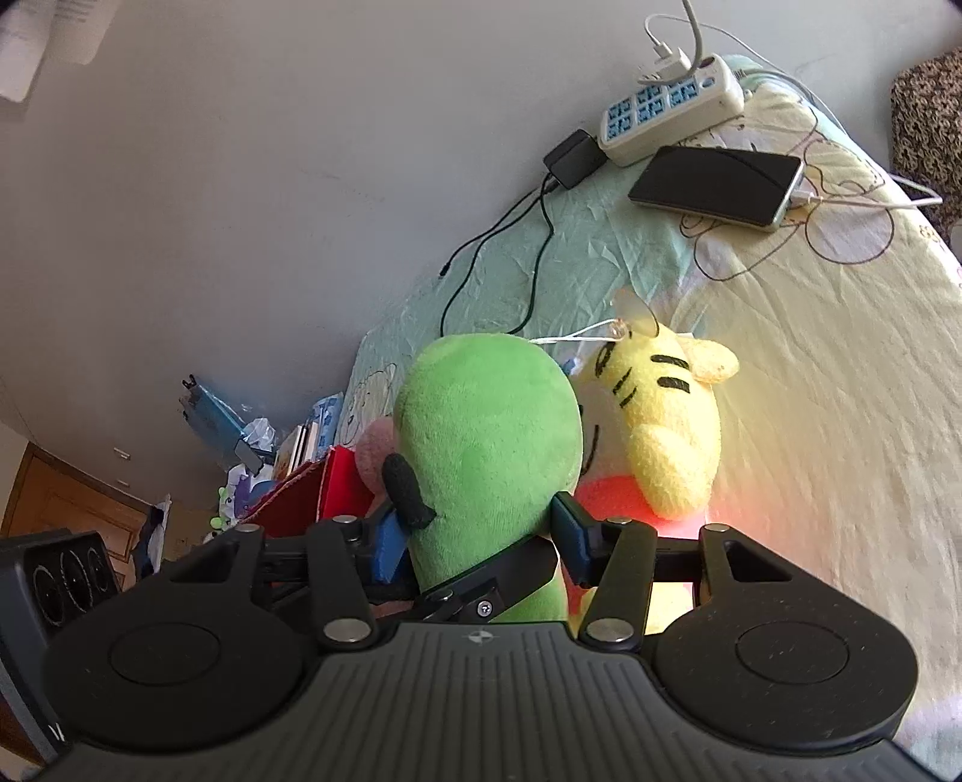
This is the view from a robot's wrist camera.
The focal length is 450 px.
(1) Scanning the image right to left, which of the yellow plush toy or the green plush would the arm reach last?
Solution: the green plush
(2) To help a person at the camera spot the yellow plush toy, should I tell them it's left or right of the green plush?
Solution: right
